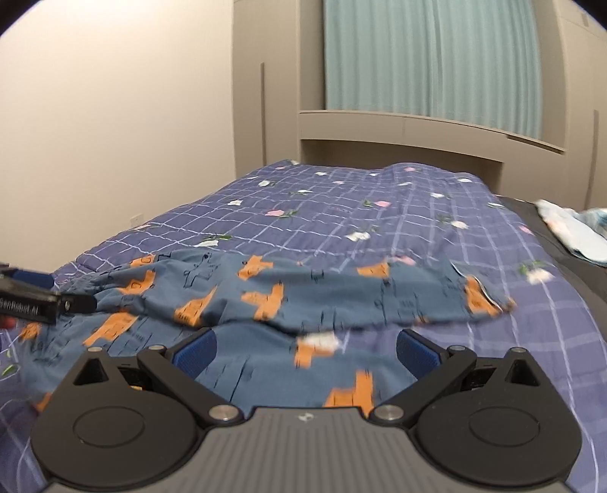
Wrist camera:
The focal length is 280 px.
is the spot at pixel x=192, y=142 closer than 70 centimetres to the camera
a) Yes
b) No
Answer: b
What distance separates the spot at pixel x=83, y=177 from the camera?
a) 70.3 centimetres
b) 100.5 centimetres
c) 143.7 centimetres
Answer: b
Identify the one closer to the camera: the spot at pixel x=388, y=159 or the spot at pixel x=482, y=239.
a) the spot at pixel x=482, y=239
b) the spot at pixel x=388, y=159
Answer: a
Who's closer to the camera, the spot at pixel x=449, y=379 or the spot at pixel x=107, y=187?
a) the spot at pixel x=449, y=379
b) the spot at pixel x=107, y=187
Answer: a
